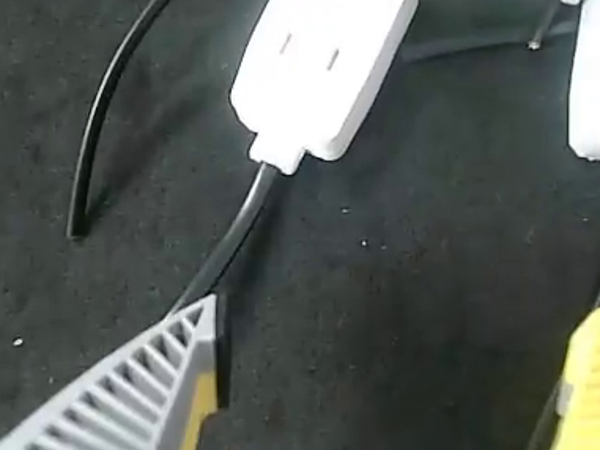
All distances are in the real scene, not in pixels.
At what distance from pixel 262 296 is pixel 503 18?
0.091 m

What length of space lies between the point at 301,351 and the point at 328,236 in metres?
0.028

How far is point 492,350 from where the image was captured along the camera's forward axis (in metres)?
0.163

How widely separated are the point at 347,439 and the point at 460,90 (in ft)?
0.286

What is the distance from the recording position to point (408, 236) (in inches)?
6.74

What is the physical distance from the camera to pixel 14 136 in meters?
0.194

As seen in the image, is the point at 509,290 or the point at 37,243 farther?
the point at 37,243

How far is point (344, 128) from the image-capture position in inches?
6.36

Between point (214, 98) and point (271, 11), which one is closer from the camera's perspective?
point (271, 11)

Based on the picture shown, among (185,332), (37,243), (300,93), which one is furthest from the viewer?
(37,243)

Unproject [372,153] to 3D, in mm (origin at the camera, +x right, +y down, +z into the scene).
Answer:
(18, -18, 177)

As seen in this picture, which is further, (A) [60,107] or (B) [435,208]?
(A) [60,107]

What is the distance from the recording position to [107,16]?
0.648 ft

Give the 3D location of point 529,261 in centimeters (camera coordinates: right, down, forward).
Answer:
(5.2, 0.8, 16.6)

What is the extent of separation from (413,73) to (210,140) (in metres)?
0.054

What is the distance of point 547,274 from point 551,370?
0.068 feet

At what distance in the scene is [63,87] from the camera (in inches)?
7.67

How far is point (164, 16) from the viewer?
19.5cm

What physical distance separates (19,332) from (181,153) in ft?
0.203

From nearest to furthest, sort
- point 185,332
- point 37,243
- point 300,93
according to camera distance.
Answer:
point 185,332 → point 300,93 → point 37,243

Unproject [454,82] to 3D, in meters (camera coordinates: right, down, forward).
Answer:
(0.038, -0.035, 0.178)

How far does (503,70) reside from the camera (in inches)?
6.95

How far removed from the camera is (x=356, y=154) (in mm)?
178
